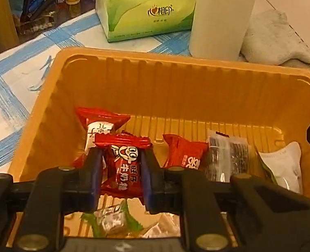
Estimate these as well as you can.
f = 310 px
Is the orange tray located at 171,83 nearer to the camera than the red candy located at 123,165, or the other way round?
the red candy

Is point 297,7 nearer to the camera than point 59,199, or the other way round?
point 59,199

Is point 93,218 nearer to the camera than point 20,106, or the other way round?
point 93,218

